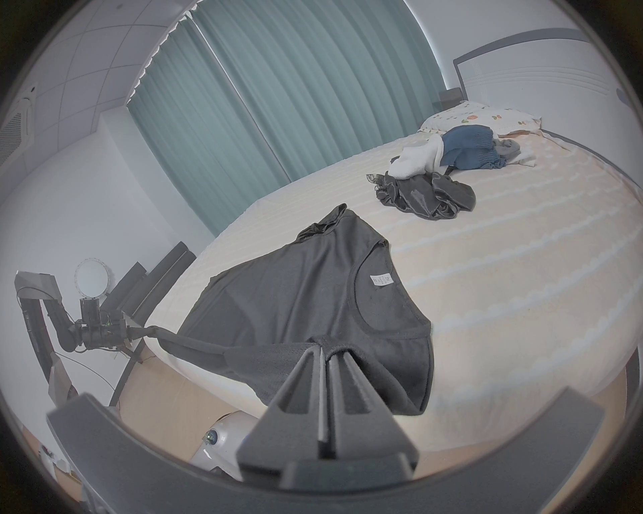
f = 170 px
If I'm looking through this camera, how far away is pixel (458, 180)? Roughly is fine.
The depth is 35 centimetres.
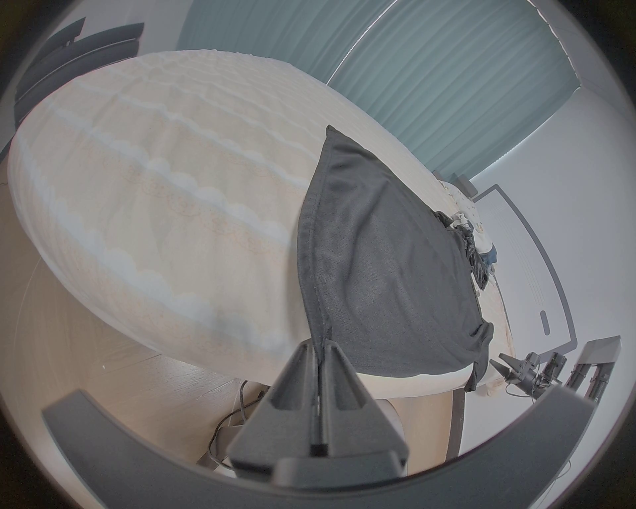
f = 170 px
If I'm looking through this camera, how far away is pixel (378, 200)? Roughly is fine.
The depth is 25 centimetres.
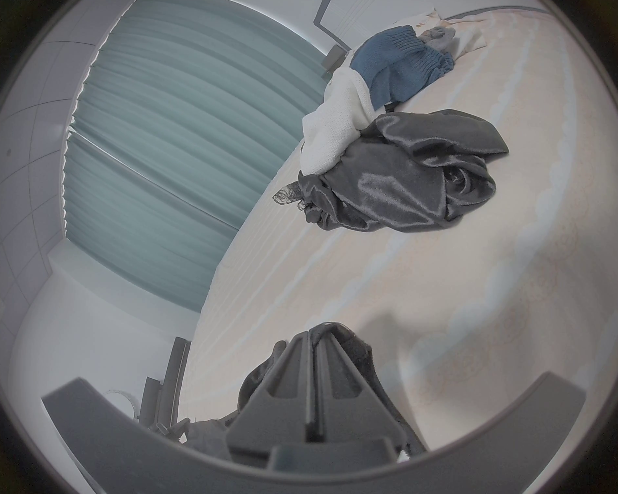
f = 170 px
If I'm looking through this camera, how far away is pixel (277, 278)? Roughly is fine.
The depth is 28 centimetres.
